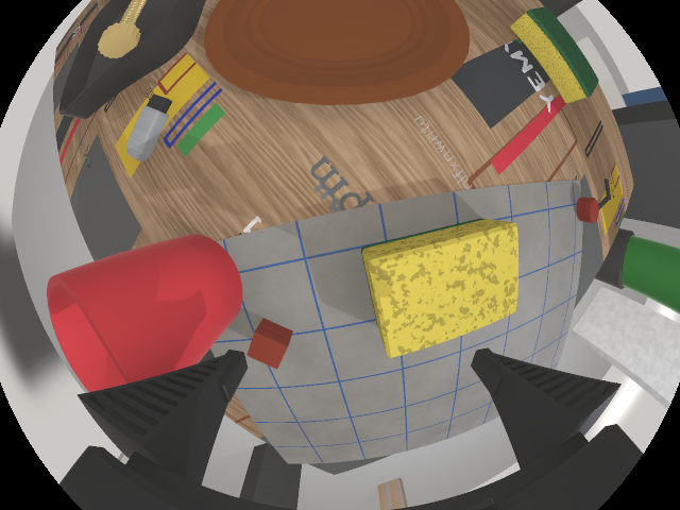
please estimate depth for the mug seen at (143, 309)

0.059 metres

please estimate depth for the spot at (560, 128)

0.118 metres

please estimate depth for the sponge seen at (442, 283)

0.106 metres

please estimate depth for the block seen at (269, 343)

0.132 metres

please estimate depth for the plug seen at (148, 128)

0.104 metres

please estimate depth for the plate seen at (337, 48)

0.108 metres

